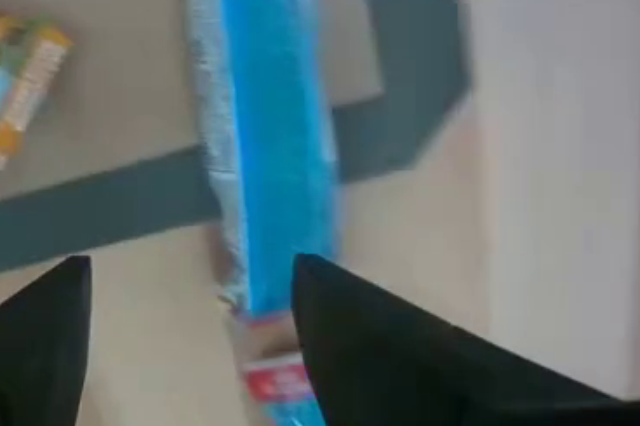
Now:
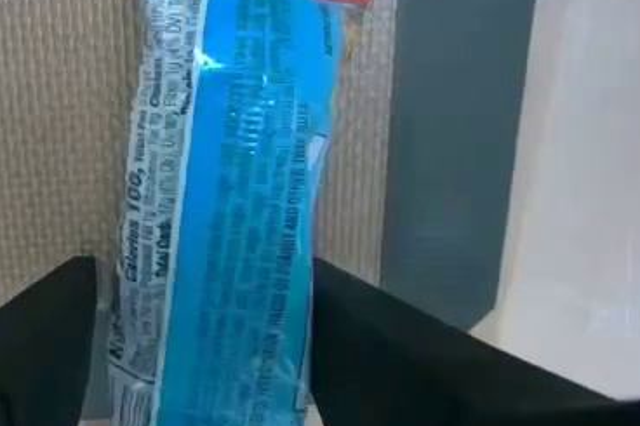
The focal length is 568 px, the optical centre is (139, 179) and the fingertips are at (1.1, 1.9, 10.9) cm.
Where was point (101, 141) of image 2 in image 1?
[175, 32]
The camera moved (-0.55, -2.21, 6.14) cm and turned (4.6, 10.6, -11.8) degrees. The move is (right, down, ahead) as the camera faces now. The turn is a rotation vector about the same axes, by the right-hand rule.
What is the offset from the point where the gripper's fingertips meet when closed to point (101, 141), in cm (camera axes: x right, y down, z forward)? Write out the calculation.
Match in image 1: (175, 32)
Lens distortion: small
With the camera's turn undone = (175, 32) rotated by (-4.6, -10.6, 11.8) degrees = (95, 79)
Shift in y = 79 − 141 = -62 px
Pixels from centre = 79 − 179 = -100 px
Depth = (focal length × move down − pixels from centre × move ahead) ÷ shift = (568 × (-2.21) − (-100) × 6.14) ÷ (-62) = (-1255.28 − (-614)) ÷ (-62) = -641.28 ÷ (-62) = 10.3 cm
Right of the camera = (x − centre x) × depth ÷ focal length = (101 − 139) × 10.3 ÷ 568 = -0.7 cm
Down from the camera = (y − centre y) × depth ÷ focal length = (141 − 179) × 10.3 ÷ 568 = -0.7 cm
Offset = (right, down, depth) − fingertips = (-0.7, -0.7, 10.3) − (1.1, 1.9, 10.9) = (-1.8, -2.6, -0.6) cm
Is that point where the fingertips would close? no
